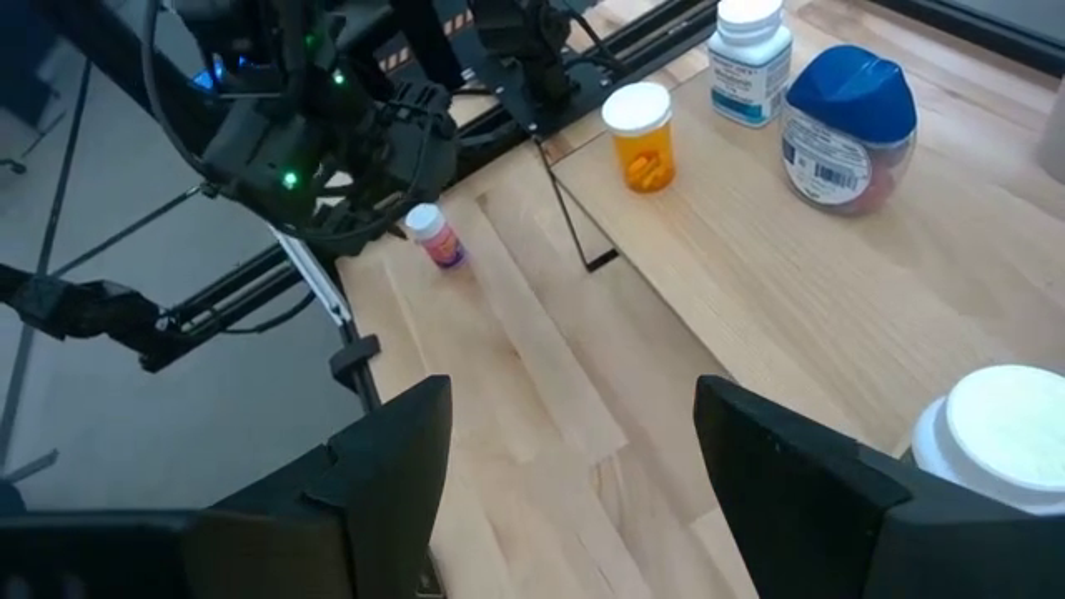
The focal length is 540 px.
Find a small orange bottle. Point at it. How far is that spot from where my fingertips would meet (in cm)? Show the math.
Where the fingertips would meet: at (578, 395), depth ≈ 10.9 cm
Small orange bottle: at (638, 107), depth ≈ 35.4 cm
Forward = object depth − fingertip depth = 35.4 − 10.9 = 24.5 cm
Right of the fingertips ≈ 6.3 cm
Down from the fingertips ≈ -14.7 cm
Straight-line distance = √(forward² + right² + down²) = √(24.5² + 6.3² + (-14.7)²) = 29.3 cm
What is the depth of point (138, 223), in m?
2.58
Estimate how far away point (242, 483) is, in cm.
158.5
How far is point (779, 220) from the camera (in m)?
0.35
